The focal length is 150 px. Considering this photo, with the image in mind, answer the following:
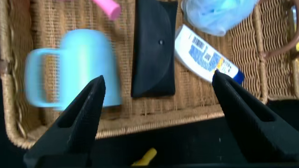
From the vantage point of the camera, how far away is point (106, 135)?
194 mm

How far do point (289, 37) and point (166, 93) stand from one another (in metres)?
0.298

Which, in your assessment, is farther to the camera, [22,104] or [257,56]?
[257,56]

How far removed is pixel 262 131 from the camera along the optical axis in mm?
68

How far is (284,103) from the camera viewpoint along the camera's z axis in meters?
0.390

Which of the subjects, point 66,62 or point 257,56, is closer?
point 66,62

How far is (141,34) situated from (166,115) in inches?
5.58

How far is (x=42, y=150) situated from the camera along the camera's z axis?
2.43 inches

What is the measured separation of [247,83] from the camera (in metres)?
0.306

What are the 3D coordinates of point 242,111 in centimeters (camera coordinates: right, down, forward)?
(5.4, 1.6, 8.3)

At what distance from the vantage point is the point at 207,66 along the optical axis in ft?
0.917

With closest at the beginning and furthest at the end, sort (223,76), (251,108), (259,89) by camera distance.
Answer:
1. (251,108)
2. (223,76)
3. (259,89)

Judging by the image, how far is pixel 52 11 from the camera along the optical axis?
23.8cm

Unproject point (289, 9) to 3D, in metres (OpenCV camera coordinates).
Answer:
(0.298, -0.155, 0.314)

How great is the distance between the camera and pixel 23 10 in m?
0.208

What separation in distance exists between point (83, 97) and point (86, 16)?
8.29 inches

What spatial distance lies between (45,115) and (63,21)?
0.151 meters
